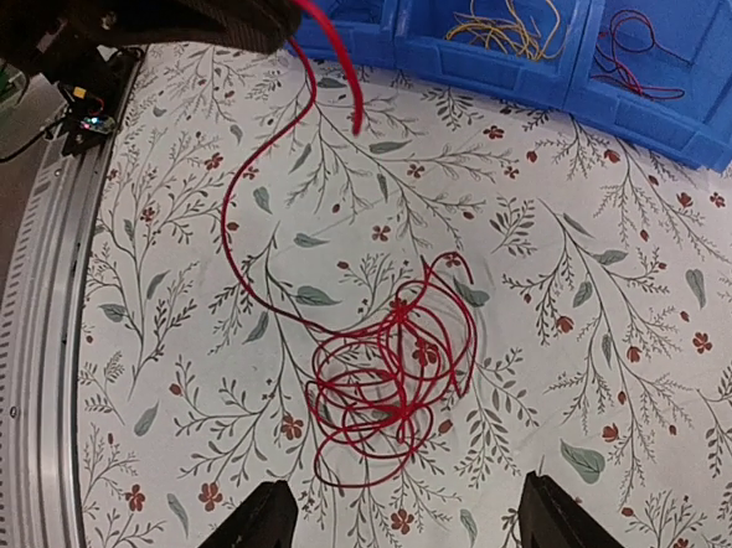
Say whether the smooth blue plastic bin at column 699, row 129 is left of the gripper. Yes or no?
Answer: no
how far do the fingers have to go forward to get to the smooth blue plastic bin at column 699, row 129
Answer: Close to 22.6 centimetres.
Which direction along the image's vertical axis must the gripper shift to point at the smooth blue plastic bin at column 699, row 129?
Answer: Move up in the image.
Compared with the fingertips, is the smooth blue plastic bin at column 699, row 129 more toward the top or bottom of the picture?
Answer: The smooth blue plastic bin at column 699, row 129 is closer to the top edge than the fingertips.
